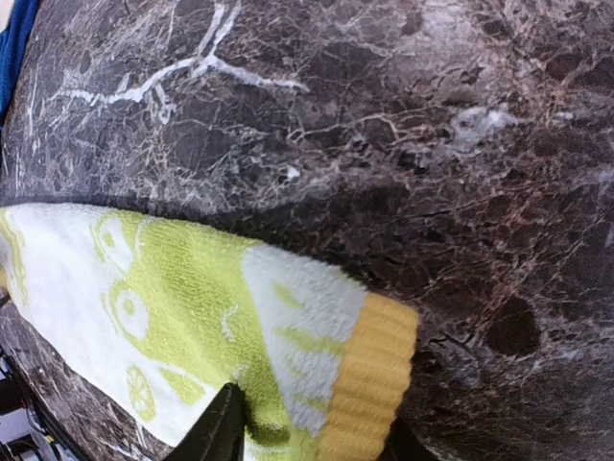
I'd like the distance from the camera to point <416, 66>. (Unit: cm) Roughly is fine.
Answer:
The depth is 8 centimetres.
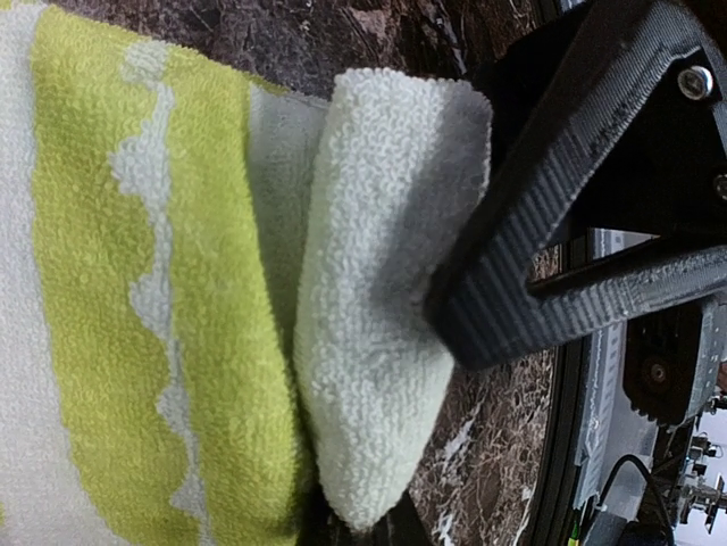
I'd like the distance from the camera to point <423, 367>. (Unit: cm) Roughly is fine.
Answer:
The depth is 6 centimetres.
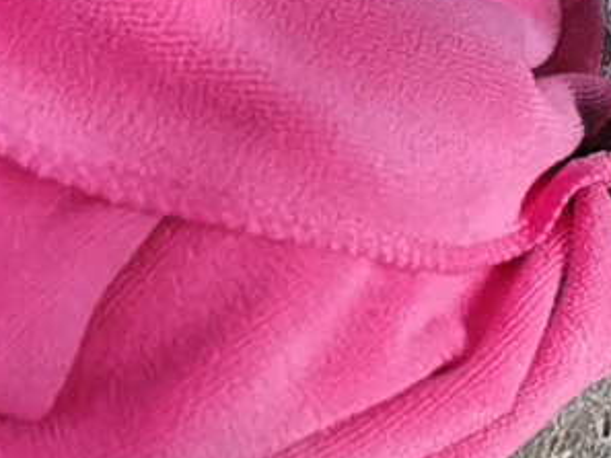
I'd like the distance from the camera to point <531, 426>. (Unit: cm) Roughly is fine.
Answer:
The depth is 14 centimetres.
